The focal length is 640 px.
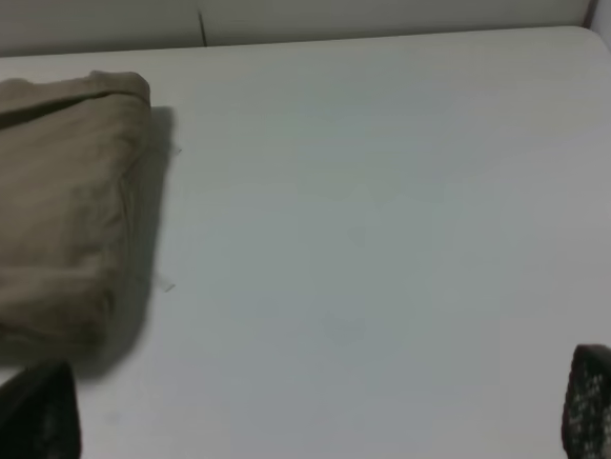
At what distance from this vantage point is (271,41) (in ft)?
2.23

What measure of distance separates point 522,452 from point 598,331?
108 mm

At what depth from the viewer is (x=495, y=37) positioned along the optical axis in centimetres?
67.0

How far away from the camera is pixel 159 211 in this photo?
1.690ft

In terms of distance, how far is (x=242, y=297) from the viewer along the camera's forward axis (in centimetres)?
45.7

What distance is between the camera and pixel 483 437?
0.39 m

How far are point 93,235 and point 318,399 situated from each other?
20.4cm

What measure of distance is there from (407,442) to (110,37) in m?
0.50

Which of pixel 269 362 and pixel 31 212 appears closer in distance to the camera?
pixel 269 362

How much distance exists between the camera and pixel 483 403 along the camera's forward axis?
40.0cm

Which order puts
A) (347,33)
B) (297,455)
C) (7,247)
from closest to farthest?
(297,455), (7,247), (347,33)

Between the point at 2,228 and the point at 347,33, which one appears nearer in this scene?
the point at 2,228

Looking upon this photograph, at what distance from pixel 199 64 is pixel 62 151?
0.17m

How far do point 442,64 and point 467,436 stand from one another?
1.264 ft

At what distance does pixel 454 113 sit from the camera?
0.59 metres

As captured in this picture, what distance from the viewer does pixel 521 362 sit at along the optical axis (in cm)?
41.9

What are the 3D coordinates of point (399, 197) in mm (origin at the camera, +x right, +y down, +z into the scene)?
(76, -26, 521)

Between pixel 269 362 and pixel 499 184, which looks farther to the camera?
pixel 499 184

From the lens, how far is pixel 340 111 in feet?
1.96

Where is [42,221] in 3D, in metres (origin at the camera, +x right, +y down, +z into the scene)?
(-0.198, -0.006, 0.484)

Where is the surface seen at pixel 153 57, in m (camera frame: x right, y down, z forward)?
(-0.156, -0.175, 0.657)

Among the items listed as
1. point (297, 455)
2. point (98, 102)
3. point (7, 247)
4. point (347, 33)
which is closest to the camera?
point (297, 455)

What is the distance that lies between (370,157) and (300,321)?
0.18m
